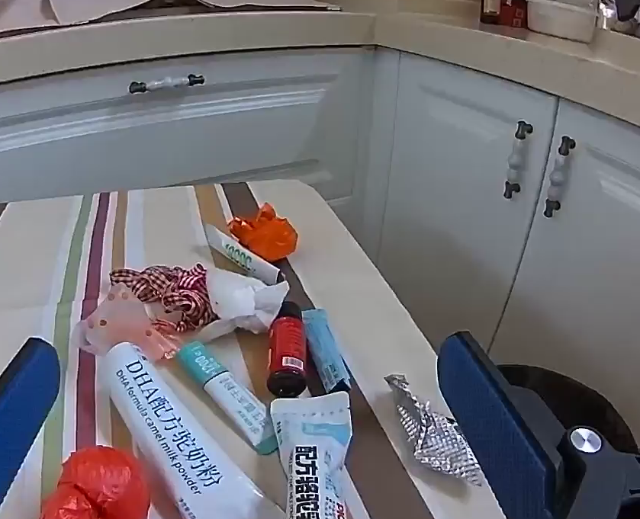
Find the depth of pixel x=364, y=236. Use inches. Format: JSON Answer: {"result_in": 41.2}
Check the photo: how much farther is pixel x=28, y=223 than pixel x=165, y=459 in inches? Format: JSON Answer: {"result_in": 8.3}
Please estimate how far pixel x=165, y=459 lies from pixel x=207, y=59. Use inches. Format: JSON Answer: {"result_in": 24.6}
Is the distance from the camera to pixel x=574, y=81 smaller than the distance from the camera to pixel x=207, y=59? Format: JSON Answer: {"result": true}
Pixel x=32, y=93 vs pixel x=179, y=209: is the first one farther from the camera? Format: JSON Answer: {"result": true}
